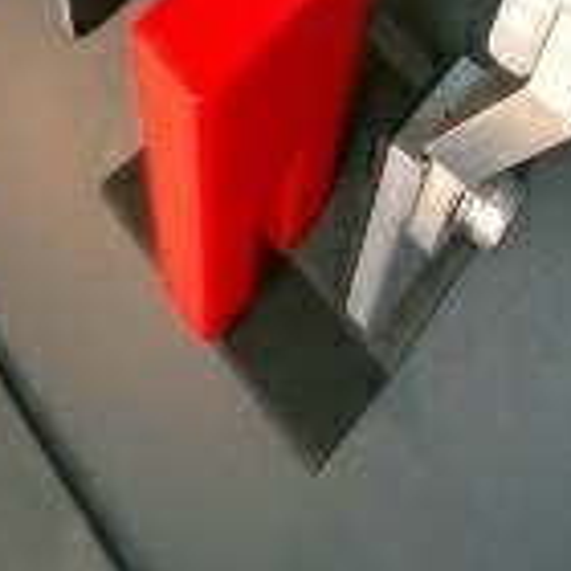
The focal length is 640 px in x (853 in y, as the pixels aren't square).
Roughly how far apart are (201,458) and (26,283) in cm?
12.2

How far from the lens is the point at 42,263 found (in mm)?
319

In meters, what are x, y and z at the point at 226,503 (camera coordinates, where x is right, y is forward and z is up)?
(-0.027, 0.286, -0.073)

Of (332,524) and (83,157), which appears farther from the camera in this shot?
(83,157)

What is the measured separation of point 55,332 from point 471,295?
0.20 m

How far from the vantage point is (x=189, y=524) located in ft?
0.97

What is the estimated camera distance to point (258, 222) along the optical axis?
0.20 meters

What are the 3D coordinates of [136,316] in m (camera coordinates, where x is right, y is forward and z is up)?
(-0.071, 0.296, -0.011)

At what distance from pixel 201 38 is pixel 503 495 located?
16.7 centimetres

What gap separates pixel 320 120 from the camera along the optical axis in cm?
19.2

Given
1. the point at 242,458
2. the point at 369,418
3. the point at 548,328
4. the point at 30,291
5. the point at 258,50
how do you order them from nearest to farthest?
the point at 258,50 → the point at 548,328 → the point at 369,418 → the point at 242,458 → the point at 30,291

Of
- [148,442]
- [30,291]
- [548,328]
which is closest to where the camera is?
[548,328]

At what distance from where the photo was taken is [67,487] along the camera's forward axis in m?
0.32

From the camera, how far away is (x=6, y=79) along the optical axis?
31.8cm

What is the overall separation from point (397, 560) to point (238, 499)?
0.07 metres

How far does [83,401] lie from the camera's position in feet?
1.04

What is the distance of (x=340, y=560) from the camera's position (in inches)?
10.46

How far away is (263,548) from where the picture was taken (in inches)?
11.01

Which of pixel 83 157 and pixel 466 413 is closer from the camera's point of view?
pixel 466 413

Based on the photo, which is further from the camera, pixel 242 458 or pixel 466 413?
pixel 242 458

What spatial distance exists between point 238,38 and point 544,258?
0.434 feet

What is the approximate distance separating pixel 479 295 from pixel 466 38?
2.64 inches

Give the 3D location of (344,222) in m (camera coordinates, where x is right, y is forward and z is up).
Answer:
(0.021, 0.243, 0.018)
